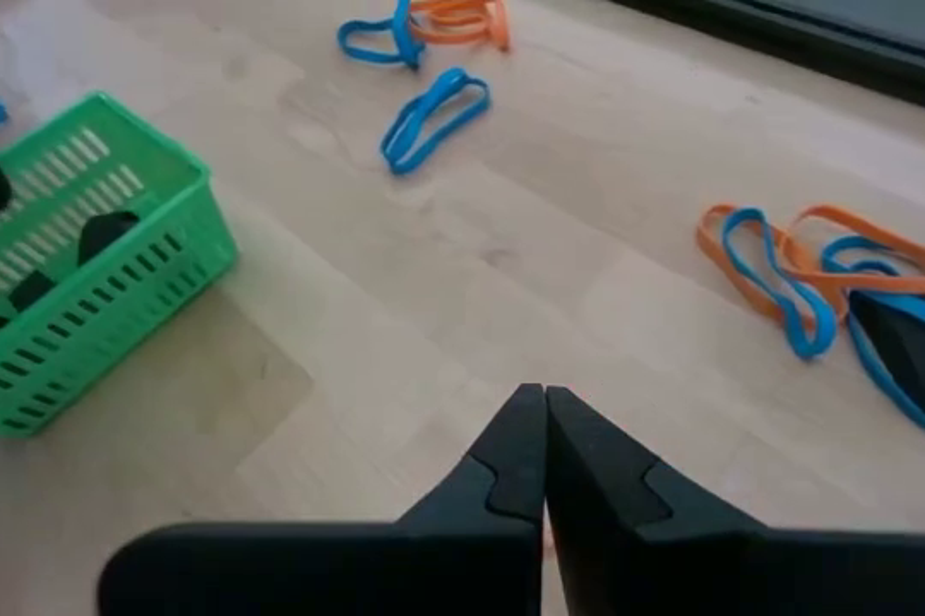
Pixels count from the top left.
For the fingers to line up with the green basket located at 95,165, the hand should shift 0.226 metres to the left.
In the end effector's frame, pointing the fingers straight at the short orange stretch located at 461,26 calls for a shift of 0.035 metres to the left and 0.104 metres up.
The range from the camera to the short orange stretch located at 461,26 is 0.364 metres.
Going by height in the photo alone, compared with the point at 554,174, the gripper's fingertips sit lower.
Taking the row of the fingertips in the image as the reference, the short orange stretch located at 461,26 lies above it.
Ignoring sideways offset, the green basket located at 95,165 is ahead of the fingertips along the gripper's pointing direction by 0.205 metres.
